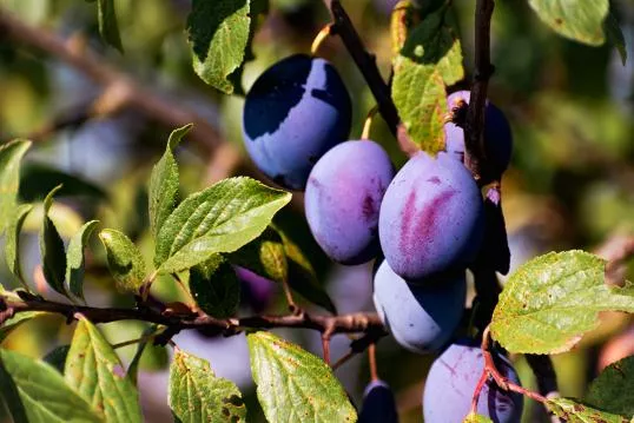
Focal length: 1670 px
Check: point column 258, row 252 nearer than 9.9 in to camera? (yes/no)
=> No
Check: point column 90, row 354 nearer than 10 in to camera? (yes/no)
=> No
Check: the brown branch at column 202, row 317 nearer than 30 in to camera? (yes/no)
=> Yes
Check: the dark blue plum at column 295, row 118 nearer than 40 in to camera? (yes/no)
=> Yes
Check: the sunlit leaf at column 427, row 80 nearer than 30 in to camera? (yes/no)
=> Yes
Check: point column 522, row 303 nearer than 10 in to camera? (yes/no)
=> No
